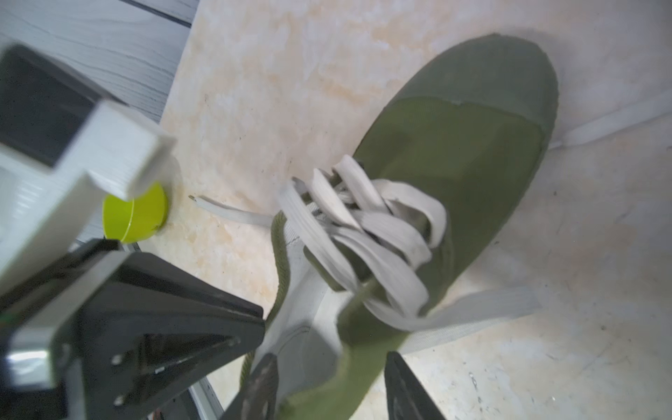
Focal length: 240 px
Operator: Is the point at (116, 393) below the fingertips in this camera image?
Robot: Yes.
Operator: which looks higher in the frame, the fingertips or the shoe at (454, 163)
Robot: In the frame, the shoe at (454, 163) appears higher than the fingertips.
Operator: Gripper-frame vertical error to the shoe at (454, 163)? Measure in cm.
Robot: You'd move 6.0 cm up.
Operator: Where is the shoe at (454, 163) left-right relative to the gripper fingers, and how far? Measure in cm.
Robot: 5.7 cm to the right, more or less.
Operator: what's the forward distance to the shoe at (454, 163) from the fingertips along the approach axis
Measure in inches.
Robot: Roughly 2.0 in.
